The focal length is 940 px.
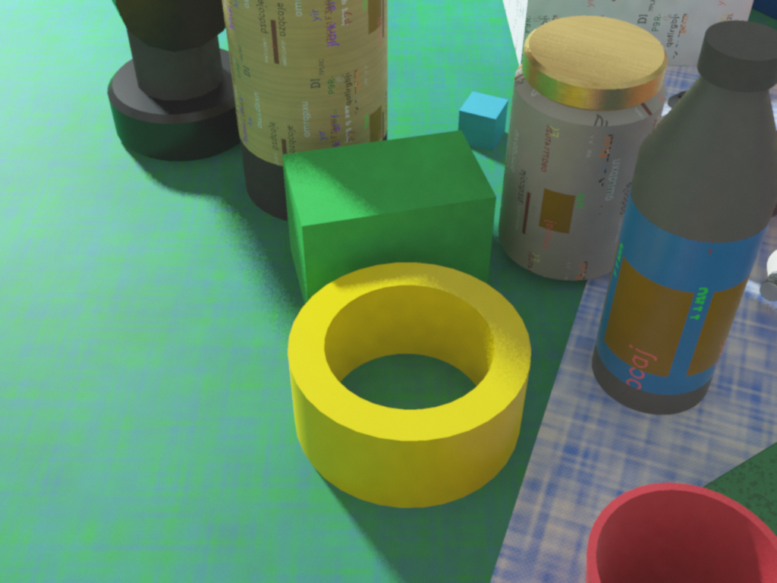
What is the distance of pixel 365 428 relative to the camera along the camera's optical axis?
38.3 cm

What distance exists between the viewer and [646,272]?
1.308ft

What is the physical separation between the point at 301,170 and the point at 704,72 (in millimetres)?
210

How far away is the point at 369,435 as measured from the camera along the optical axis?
381 millimetres

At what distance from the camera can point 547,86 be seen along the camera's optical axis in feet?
1.450

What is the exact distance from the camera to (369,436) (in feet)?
1.250

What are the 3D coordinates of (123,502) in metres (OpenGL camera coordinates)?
(-0.117, -0.093, -0.413)

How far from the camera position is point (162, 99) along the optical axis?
23.03 inches

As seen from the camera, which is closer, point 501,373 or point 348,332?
point 501,373

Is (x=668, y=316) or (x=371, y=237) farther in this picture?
(x=371, y=237)

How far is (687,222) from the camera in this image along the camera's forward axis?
371 millimetres

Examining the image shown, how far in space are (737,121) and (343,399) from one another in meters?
0.190

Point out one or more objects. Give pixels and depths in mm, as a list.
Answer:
- block (483, 120): 594 mm

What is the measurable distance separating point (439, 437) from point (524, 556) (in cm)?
6.5

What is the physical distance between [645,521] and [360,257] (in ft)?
0.651

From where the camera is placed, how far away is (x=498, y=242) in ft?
1.775

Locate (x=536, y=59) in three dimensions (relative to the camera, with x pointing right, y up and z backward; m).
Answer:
(0.070, 0.110, -0.445)

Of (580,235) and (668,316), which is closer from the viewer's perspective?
(668,316)
